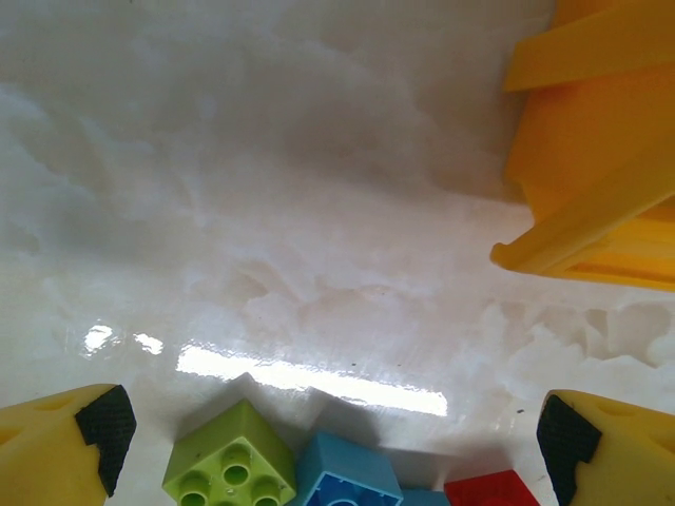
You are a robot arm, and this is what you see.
With the origin at the blue brick at (348, 480) and x increasing to the right in the image, is the green brick at (230, 469)'s x coordinate positive or negative?
Answer: negative
Suppose a hand passes sideways just in front of the lens, blocking the blue brick at (348, 480) later than the green brick at (230, 469). From which side, left or right, did it enter?
Answer: left
To approach the orange bin at (591, 158), should a gripper at the image's centre head left or right in the picture?
Answer: right
